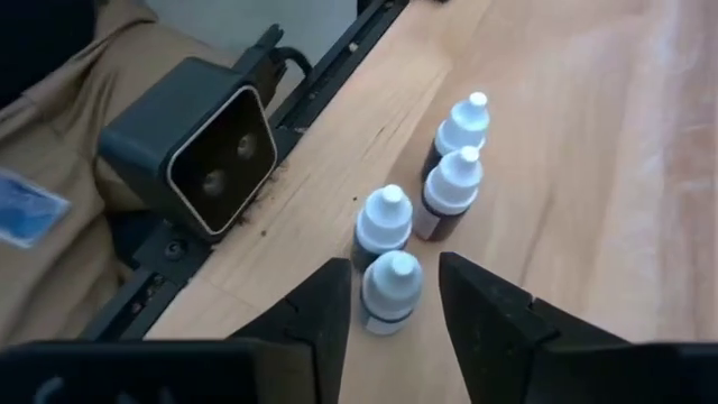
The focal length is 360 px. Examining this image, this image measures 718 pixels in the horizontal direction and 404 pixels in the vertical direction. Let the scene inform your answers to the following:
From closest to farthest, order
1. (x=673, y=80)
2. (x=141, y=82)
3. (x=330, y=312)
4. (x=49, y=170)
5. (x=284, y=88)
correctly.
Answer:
(x=330, y=312)
(x=284, y=88)
(x=673, y=80)
(x=49, y=170)
(x=141, y=82)

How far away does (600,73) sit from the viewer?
0.209 metres

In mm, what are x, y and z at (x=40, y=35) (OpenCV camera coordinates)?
(-345, -181, 388)

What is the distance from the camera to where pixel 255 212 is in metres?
0.151

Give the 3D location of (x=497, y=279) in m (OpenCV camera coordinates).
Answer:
(0.031, 0.017, 0.083)

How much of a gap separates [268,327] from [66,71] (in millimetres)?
498

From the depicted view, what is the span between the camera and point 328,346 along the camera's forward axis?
7.0 centimetres

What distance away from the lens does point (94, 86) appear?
16.41 inches

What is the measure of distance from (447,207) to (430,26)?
145 mm

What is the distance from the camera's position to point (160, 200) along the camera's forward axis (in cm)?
11.3

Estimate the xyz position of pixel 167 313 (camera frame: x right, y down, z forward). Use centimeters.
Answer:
(-7.0, 3.9, 13.0)

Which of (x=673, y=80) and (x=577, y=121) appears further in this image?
(x=673, y=80)

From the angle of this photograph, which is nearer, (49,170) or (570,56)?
(570,56)

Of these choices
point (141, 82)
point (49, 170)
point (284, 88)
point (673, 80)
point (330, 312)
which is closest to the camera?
point (330, 312)

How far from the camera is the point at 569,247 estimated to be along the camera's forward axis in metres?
0.153

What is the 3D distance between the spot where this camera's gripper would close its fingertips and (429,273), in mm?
39

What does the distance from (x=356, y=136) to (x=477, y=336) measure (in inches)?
4.60

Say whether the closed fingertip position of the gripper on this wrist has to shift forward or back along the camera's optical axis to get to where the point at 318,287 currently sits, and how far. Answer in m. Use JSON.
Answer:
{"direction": "back", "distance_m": 0.029}

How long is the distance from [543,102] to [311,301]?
0.178 metres

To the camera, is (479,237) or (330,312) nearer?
(330,312)

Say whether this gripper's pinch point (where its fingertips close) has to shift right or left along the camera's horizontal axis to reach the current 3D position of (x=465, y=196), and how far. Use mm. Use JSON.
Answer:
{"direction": "right", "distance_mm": 24}

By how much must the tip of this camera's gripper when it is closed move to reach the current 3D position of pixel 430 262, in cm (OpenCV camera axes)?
(1.7, 0.5, 3.6)

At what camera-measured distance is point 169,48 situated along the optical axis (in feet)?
1.520

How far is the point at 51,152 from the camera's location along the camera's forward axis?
0.390 meters

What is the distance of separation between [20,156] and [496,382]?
19.67 inches

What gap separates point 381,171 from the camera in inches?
6.52

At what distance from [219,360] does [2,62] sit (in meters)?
0.504
